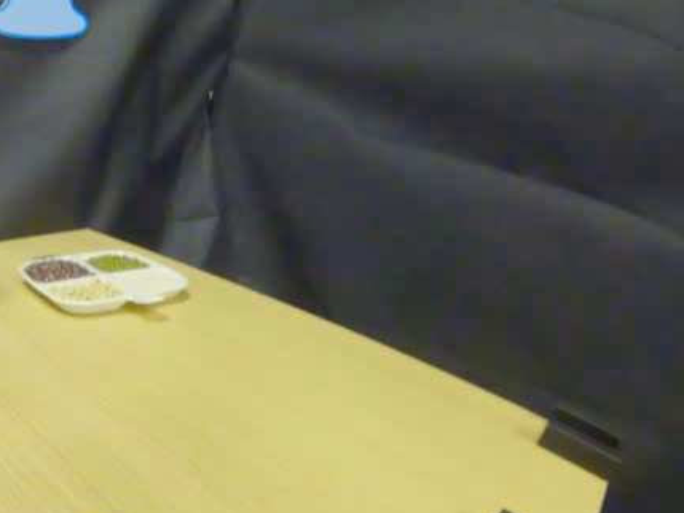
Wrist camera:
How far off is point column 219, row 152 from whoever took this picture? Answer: 98 cm
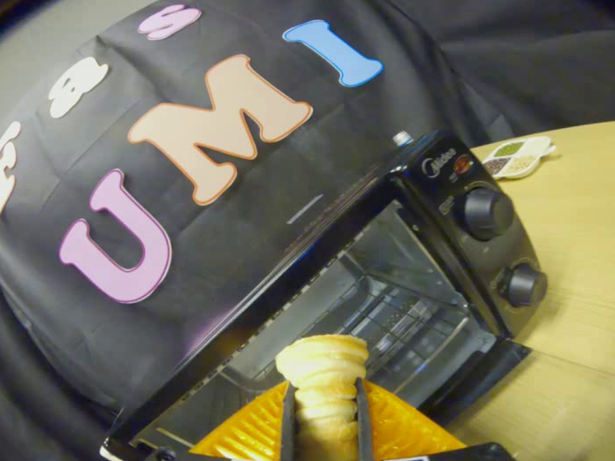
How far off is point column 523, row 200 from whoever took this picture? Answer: 34 cm
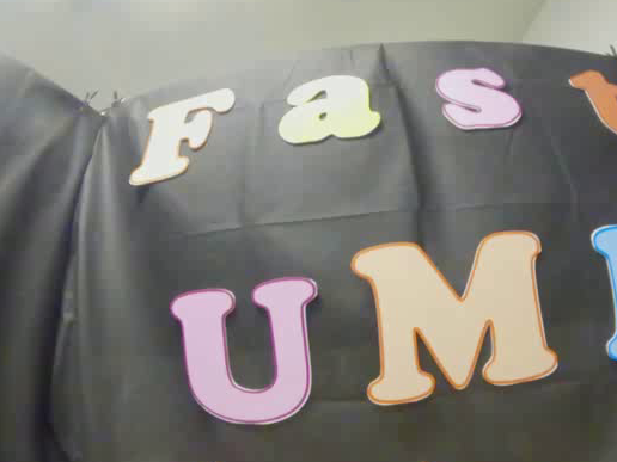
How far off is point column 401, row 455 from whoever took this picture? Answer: 54 cm
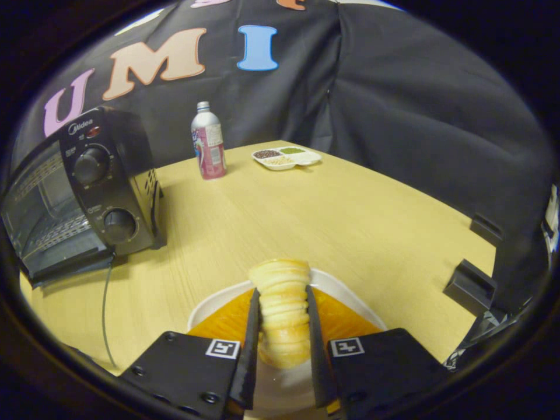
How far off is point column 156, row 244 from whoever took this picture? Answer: 21 cm
